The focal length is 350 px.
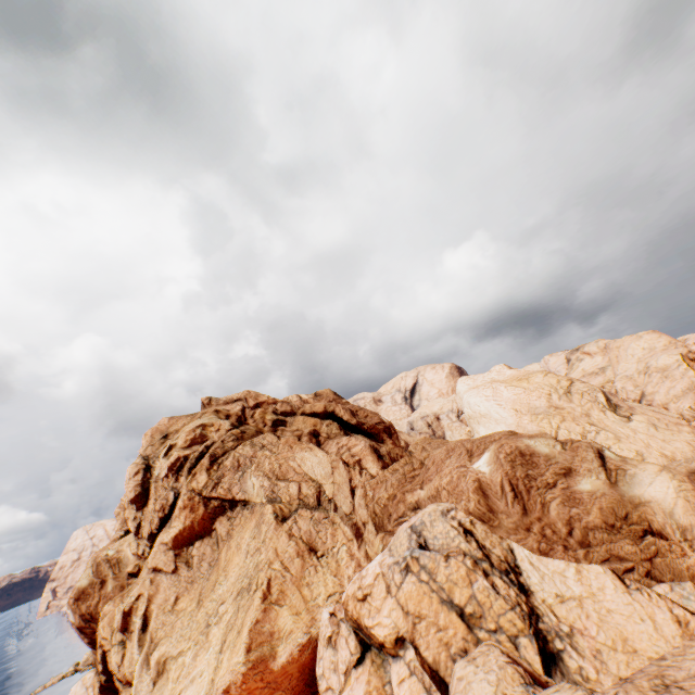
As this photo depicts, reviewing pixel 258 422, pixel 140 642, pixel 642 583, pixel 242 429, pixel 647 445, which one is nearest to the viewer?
pixel 642 583

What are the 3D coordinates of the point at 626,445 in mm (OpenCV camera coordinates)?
(22406, 7905, 27953)

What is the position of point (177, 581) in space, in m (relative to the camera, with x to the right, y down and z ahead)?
(-12.88, 17.74, 26.34)

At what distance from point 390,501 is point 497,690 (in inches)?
598

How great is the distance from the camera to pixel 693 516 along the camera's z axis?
68.8 feet

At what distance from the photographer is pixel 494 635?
60.4ft

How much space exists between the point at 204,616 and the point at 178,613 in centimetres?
240

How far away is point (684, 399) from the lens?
50.6m

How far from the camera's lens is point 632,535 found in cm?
2105

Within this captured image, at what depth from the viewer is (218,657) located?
2156cm

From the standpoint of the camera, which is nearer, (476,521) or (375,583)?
(375,583)

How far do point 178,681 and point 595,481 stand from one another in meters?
29.3

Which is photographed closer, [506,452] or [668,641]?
[668,641]

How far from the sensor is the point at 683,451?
87.5ft

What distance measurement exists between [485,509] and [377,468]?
14.2 meters

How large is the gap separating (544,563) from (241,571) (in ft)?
67.5

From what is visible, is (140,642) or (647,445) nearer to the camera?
(140,642)

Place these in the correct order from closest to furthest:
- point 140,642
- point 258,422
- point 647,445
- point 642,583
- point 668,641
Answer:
point 668,641
point 642,583
point 140,642
point 647,445
point 258,422

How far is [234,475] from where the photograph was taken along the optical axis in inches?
1219

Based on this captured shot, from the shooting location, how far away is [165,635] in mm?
23672

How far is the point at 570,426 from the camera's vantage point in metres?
31.1

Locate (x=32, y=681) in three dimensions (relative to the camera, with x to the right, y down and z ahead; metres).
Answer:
(-70.02, 74.11, 77.12)

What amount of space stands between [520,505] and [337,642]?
14336 millimetres
